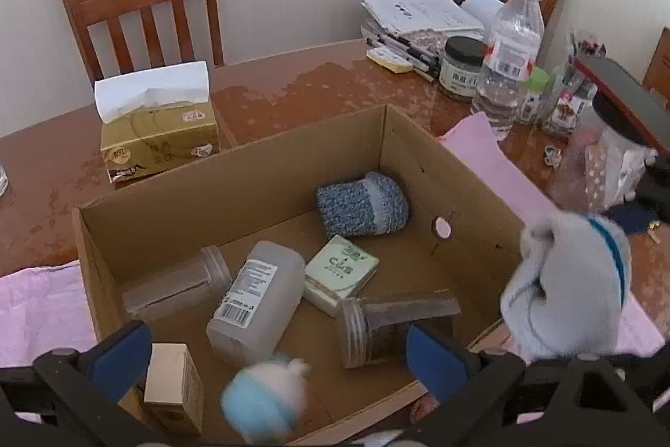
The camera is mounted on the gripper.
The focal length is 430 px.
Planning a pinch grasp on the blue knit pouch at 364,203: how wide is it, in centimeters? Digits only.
5.4

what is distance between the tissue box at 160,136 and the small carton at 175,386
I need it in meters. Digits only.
0.285

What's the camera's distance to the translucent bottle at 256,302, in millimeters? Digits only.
293

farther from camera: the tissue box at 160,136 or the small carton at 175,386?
tissue box

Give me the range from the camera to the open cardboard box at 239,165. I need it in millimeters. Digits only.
344

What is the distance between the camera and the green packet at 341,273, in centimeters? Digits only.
35.6

